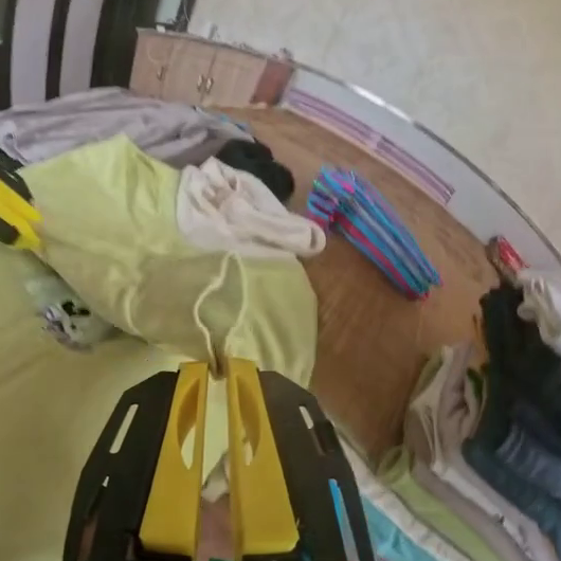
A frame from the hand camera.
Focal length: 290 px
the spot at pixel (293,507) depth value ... 56 millimeters
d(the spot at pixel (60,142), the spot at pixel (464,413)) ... 966 millimeters
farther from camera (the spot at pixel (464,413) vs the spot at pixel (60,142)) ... the spot at pixel (60,142)
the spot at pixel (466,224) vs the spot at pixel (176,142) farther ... the spot at pixel (466,224)
